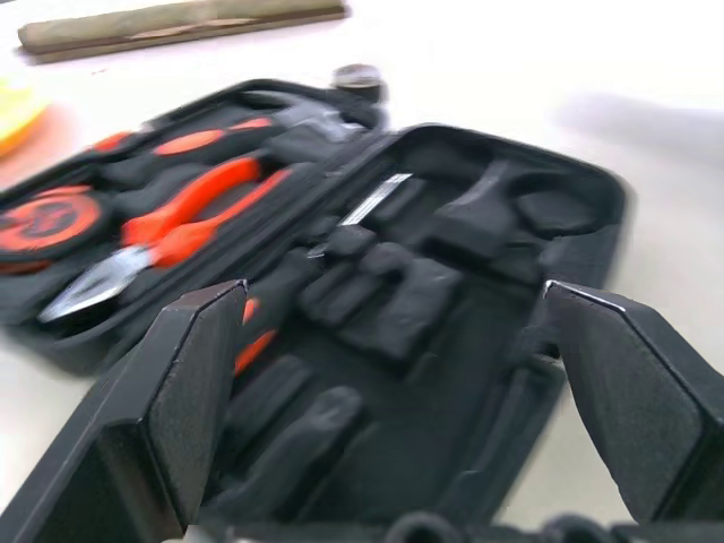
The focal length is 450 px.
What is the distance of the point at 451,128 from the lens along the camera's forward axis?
281 millimetres

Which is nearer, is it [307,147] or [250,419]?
[250,419]

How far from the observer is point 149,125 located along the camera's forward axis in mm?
302

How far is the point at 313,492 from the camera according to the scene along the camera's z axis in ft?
0.466

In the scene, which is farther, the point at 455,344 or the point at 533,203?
the point at 533,203

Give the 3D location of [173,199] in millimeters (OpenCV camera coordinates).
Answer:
(-99, -39, 236)

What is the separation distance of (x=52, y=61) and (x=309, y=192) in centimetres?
44.8

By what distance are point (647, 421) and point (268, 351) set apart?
0.138 m

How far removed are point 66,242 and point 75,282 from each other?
0.028 meters

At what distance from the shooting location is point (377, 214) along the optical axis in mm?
232

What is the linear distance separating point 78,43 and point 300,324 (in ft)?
1.664

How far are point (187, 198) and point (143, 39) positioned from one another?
15.50 inches

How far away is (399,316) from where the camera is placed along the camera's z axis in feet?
0.583

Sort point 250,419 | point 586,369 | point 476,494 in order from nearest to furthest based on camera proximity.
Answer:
point 586,369 → point 476,494 → point 250,419

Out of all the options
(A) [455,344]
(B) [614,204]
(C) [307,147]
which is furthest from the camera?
(C) [307,147]

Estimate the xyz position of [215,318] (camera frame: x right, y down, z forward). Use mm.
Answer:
(-27, 9, 83)

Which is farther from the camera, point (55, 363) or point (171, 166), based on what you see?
point (171, 166)

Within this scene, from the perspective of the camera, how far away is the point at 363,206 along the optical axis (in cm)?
24.0

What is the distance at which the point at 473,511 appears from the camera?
124 mm

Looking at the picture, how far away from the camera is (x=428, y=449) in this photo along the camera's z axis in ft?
0.491

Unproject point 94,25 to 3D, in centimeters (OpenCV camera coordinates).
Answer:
(-30.1, -27.9, 50.1)

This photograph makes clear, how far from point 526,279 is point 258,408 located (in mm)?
125

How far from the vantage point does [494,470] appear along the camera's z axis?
0.131 m
